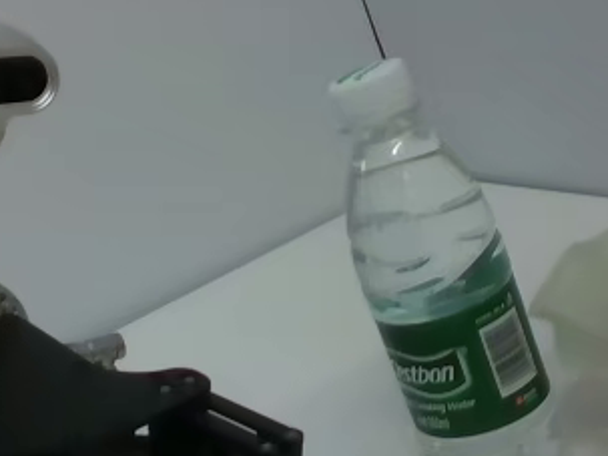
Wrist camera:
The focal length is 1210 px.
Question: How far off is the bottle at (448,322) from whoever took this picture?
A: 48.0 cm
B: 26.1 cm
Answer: A

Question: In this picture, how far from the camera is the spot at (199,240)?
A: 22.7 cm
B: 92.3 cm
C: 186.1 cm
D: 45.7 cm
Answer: B

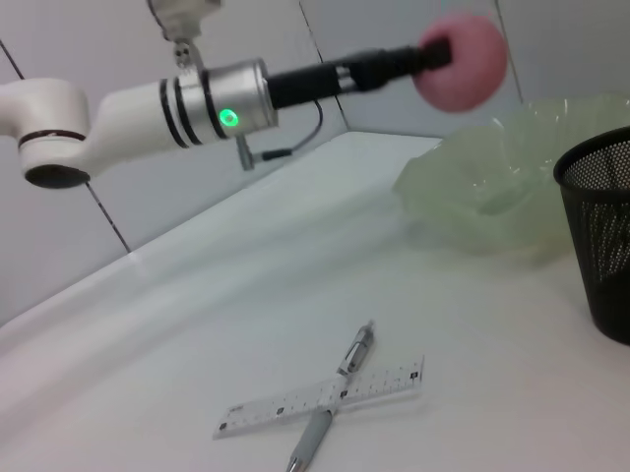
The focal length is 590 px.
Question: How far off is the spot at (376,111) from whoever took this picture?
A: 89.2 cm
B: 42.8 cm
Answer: A

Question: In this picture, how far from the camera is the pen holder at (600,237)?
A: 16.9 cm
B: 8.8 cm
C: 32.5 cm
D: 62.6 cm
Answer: C

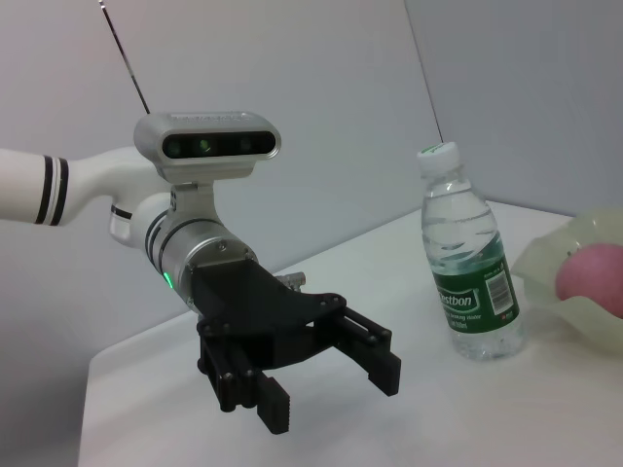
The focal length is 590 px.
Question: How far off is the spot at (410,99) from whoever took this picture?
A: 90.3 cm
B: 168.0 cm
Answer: A

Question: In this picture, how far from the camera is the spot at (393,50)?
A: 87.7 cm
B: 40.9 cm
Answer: A

